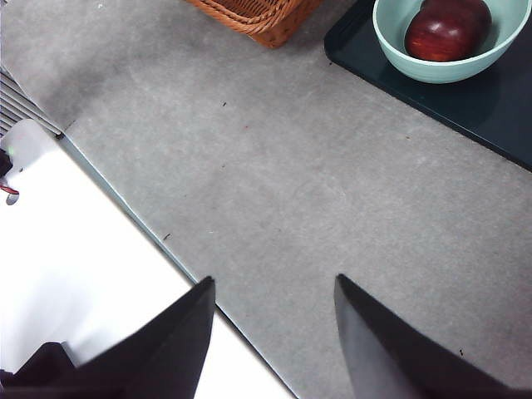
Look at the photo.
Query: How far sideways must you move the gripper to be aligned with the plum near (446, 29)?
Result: 14.2 centimeters to the right
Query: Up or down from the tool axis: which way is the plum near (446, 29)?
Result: up
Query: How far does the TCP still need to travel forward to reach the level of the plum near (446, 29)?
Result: 23.3 centimeters
